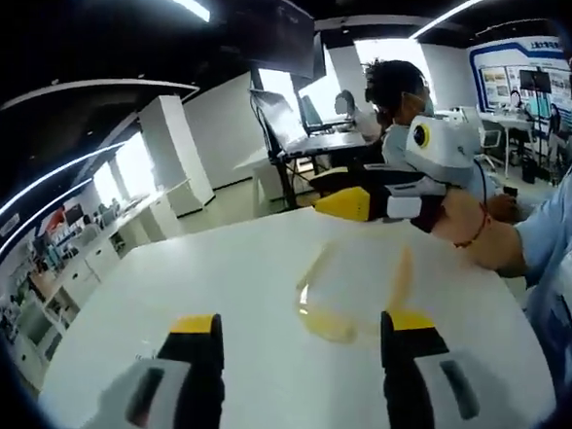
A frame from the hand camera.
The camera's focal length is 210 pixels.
Estimate the distance between the camera and pixel (254,262). Give it in cm. Say it as you would aloud.
Answer: forty-three centimetres
If I'm looking through this camera, how far away is pixel (335,247) (cm)? Say it as you would aloud.
Answer: thirty-nine centimetres
Is the distance from the camera to pixel (231,221) greater than the distance to pixel (214,125)? Answer yes or no.
Answer: no
how far is it pixel (231,221) to pixel (443,99)
Give it in cm. Say it as you would aloud.
Answer: five hundred eleven centimetres
closer one? pixel (443,99) / pixel (255,98)
Answer: pixel (255,98)
What's the range from the camera to pixel (238,340) (cm)? Say it as you would aloud.
Answer: twenty-five centimetres
Estimate the real-world distance between pixel (255,98) and pixel (254,262). Give it in cm. Say it as you would aloud.
Answer: fifty centimetres
